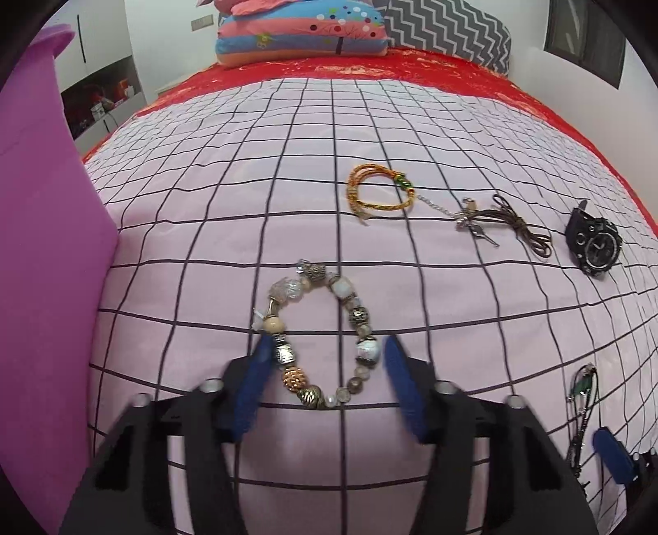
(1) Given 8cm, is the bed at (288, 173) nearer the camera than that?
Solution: No.
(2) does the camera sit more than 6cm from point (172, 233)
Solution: Yes.
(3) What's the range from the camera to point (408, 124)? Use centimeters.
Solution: Its depth is about 26.2cm.
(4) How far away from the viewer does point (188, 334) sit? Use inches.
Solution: I'd say 4.5in.
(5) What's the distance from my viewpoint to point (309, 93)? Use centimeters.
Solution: Roughly 33.3cm.
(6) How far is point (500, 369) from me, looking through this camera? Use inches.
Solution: Looks like 4.1in.
